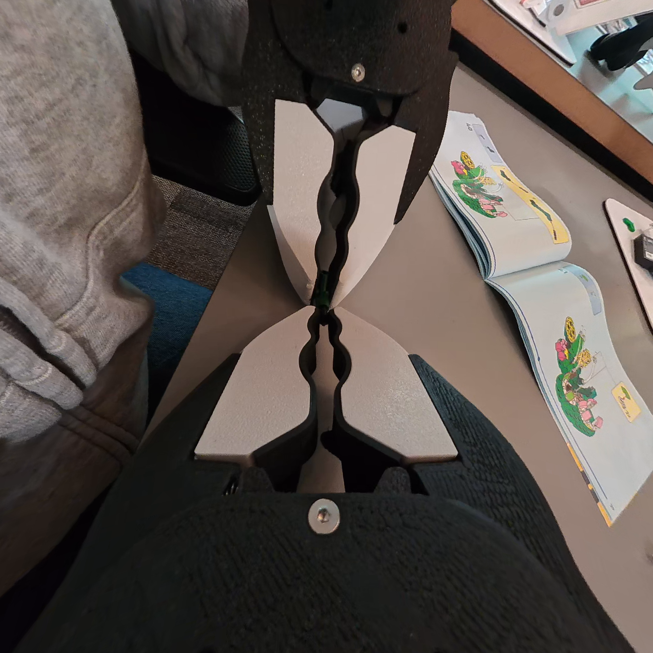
**Pick the nearer of the spot at pixel (x=351, y=140) and the spot at pixel (x=455, y=161).**
the spot at pixel (x=351, y=140)

**How far into the scene is the spot at pixel (x=148, y=515), counting from the camera?**
roughly 5.4 cm

**Let me know the depth of the spot at pixel (x=228, y=145).**
roughly 20.8 cm

**Camera-to-spot at pixel (x=242, y=467) range?**
roughly 6.2 cm

